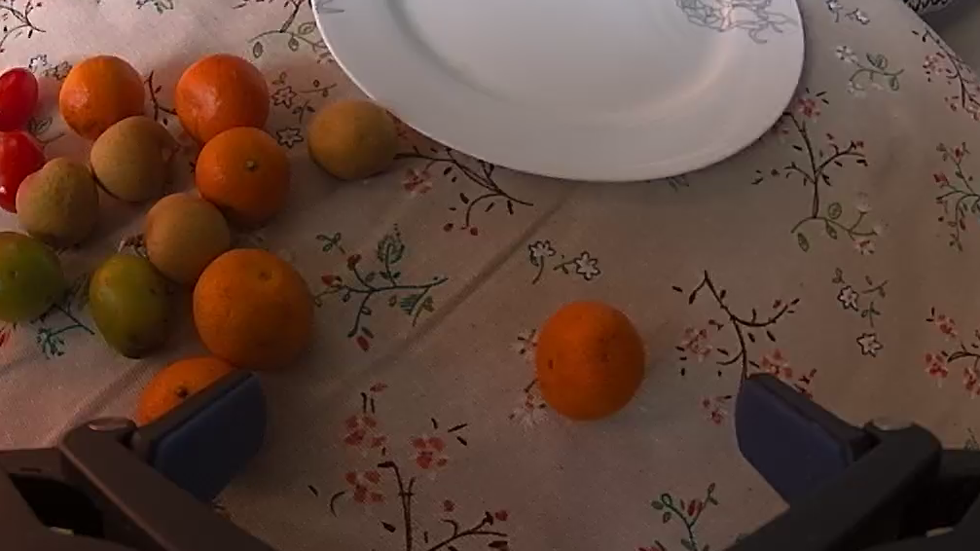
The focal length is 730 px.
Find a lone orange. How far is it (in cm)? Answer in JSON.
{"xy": [590, 360], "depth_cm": 18.5}
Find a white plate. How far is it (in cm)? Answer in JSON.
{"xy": [559, 8], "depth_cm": 28.8}
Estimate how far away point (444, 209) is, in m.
0.24
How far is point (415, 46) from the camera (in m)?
0.26
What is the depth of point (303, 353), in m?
0.20
